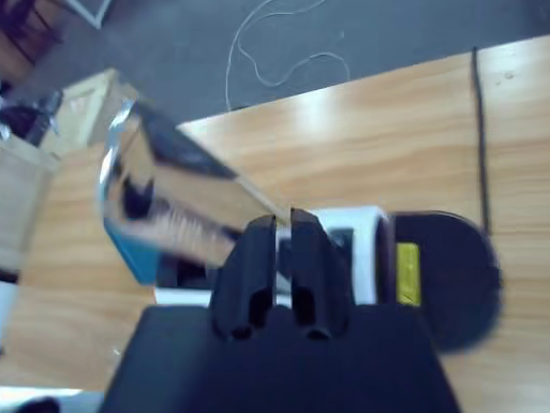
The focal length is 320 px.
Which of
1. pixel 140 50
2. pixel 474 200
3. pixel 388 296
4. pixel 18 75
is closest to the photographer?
pixel 388 296

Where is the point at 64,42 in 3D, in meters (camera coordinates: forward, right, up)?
(3.498, -2.197, 1.712)

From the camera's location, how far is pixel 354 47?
1.630 m

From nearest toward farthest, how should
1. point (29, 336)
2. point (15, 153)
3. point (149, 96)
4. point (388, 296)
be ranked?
point (388, 296) → point (29, 336) → point (15, 153) → point (149, 96)

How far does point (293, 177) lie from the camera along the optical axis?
0.526 metres

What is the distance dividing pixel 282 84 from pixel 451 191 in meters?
1.518

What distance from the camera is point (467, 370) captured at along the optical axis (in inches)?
12.46

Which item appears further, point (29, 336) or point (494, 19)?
point (494, 19)

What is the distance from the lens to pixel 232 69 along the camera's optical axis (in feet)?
6.626

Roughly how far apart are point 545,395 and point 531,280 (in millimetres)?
112

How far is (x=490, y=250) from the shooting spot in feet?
0.692

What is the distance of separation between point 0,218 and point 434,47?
171.4 cm

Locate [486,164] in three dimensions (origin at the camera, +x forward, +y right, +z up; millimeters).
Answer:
(395, 263, 52)

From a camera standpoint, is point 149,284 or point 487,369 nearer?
point 487,369

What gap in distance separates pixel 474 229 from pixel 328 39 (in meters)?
1.763

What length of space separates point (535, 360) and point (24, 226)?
118.7 cm

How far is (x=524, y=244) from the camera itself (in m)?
0.341

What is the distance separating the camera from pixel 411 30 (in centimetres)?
151.9

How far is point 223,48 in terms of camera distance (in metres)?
2.141

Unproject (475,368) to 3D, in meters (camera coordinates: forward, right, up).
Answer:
(0.314, 0.210, -0.169)

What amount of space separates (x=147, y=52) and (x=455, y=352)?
2933 mm

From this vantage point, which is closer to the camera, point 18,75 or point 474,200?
point 474,200

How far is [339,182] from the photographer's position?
18.98 inches
